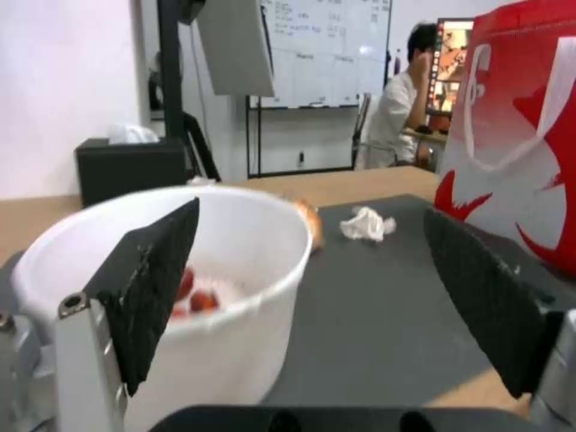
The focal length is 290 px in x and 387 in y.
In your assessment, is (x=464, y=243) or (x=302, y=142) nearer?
(x=464, y=243)

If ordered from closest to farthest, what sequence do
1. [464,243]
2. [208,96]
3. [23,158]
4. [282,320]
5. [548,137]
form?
[464,243], [282,320], [548,137], [23,158], [208,96]

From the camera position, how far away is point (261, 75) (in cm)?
170.4

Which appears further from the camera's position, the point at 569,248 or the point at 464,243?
the point at 569,248

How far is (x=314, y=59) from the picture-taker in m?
2.920

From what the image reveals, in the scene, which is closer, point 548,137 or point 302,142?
point 548,137

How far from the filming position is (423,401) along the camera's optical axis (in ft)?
0.733

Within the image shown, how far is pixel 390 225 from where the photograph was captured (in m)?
0.492

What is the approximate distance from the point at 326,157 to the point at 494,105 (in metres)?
2.966

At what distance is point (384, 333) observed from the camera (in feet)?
0.917

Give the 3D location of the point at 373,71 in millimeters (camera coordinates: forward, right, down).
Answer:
(3249, 957, -1209)

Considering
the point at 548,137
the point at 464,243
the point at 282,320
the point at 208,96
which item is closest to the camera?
the point at 464,243

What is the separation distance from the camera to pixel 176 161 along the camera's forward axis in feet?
1.981

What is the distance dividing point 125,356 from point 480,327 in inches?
4.18

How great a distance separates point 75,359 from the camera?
62 mm

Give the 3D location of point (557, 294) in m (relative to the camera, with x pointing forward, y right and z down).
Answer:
(0.075, 0.070, 0.016)

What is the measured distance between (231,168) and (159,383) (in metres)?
2.846

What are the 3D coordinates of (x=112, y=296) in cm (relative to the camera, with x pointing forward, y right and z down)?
(7.4, -4.5, 1.6)

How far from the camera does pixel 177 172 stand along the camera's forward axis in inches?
24.05

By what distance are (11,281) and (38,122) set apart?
1.186 feet

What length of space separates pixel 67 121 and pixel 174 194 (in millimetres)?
450

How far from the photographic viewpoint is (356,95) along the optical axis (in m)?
3.214

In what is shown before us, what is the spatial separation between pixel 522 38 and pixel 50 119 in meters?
0.835
